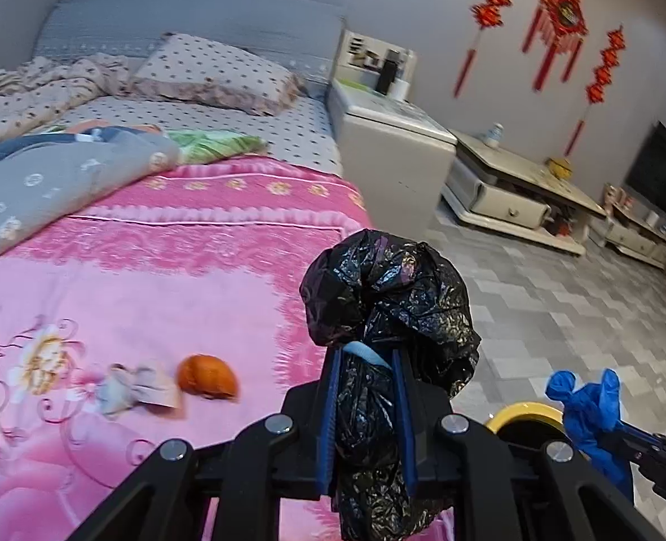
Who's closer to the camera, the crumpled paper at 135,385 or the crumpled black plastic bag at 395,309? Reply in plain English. That would be the crumpled black plastic bag.
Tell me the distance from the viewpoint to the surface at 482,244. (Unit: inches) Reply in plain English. Somewhere near 75.7 inches.
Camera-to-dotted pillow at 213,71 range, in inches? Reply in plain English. Roughly 51.8 inches.
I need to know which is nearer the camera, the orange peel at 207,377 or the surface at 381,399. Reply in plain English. The closer one is the surface at 381,399.
